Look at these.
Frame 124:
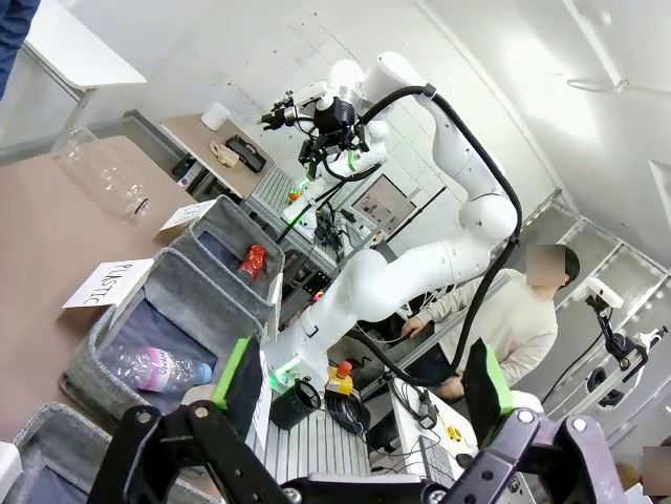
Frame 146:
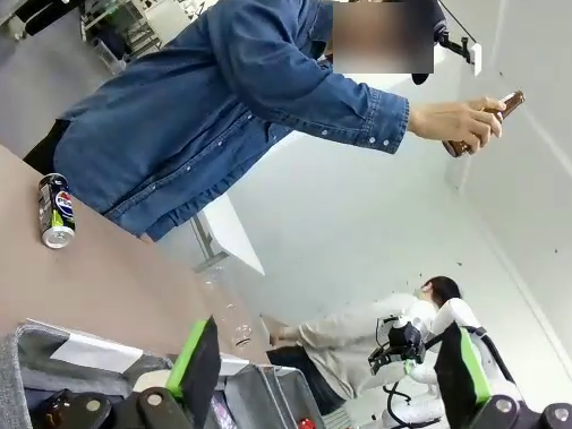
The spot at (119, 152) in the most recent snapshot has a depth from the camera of 69.1 cm.
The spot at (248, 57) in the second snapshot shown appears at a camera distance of 58.7 cm.
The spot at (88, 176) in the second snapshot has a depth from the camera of 69.2 cm.
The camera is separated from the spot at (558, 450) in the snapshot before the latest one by 8.6 cm.
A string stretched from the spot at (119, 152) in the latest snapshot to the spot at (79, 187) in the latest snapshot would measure 10.4 cm.
